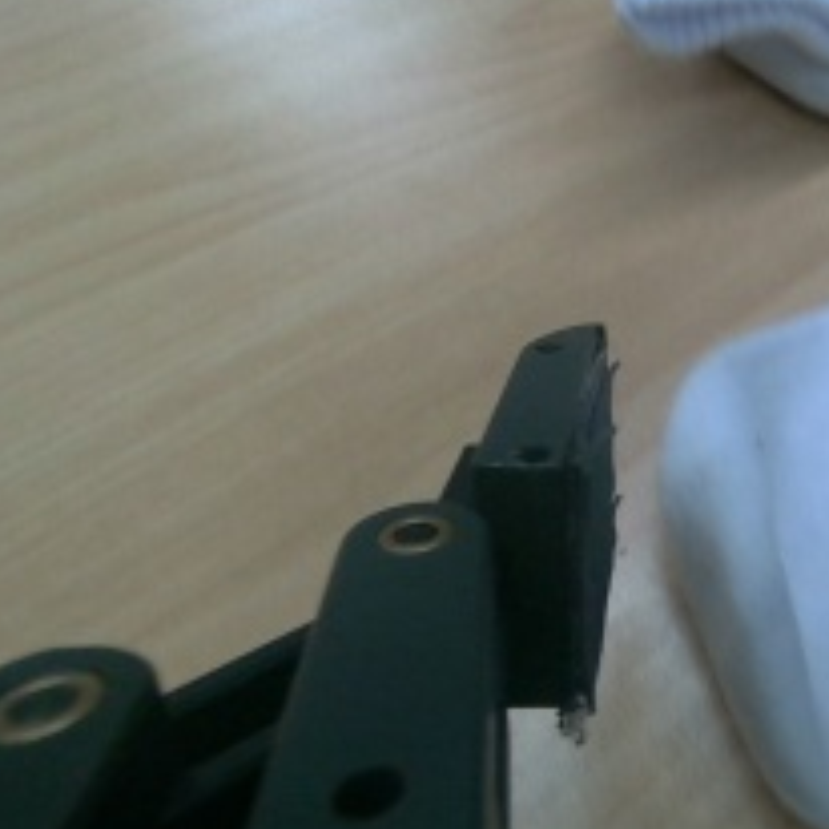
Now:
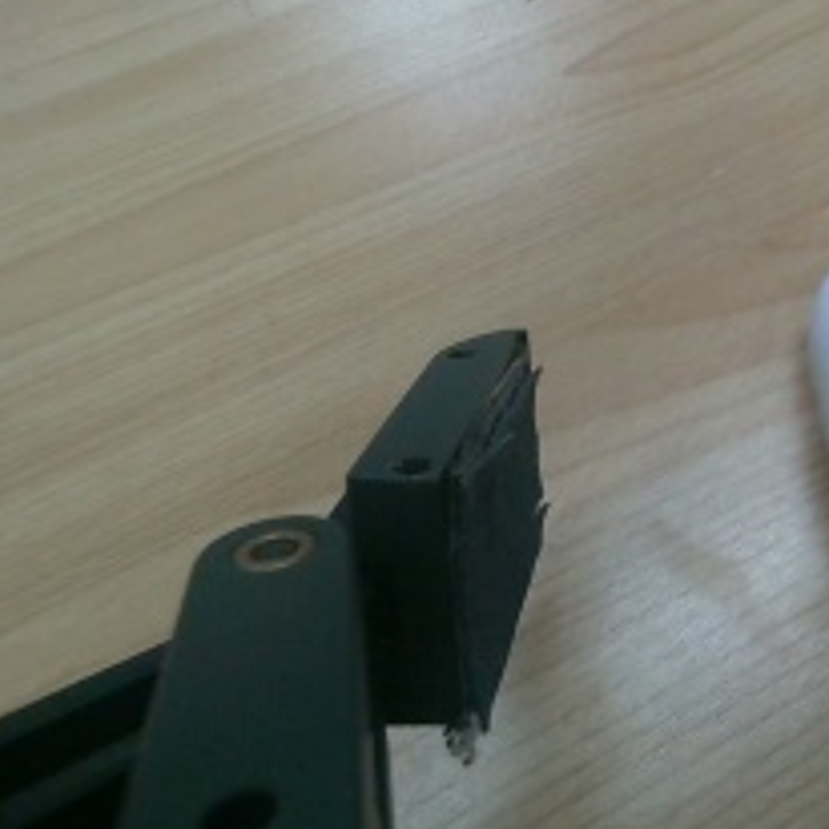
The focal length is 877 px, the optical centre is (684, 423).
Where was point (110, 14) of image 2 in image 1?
out of view
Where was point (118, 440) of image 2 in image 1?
[43, 165]
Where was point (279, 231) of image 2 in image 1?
[157, 43]
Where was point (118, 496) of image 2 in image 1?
[44, 195]
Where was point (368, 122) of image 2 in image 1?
out of view
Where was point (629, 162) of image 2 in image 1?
out of view
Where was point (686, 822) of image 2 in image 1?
[427, 330]
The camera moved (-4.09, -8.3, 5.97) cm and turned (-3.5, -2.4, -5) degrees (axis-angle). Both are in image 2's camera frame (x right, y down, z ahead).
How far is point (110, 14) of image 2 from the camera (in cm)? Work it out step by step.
In image 1: out of view, so can't triangulate
Estimated depth ≈ 17.5 cm
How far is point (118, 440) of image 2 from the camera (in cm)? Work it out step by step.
In image 1: (43, 165)
Lens distortion: small
Corrected for the turn = (43, 165) rotated by (3.5, 2.4, 5) degrees = (111, 61)
Shift in y = 61 − 440 = -379 px
Pixels from centre = 61 − 423 = -362 px
Depth = (focal length × move down − pixels from centre × move ahead) ÷ shift = (877 × (-8.3) − (-362) × 5.97) ÷ (-379) = (-7279.1 − (-2161.14)) ÷ (-379) = -5117.96 ÷ (-379) = 13.5 cm
